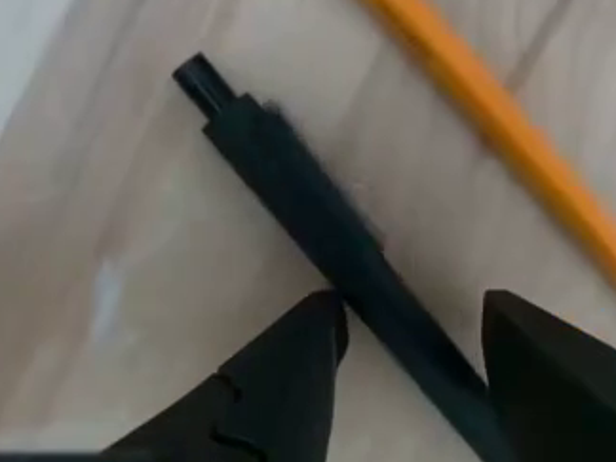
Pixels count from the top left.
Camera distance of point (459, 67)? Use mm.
98 mm
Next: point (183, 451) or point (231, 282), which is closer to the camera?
point (183, 451)
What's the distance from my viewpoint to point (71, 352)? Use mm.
104 mm
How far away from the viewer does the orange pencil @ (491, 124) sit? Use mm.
102 mm
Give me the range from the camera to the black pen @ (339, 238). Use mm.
102 mm
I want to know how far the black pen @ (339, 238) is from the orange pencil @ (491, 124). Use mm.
32 mm
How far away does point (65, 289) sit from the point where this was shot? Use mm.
102 mm
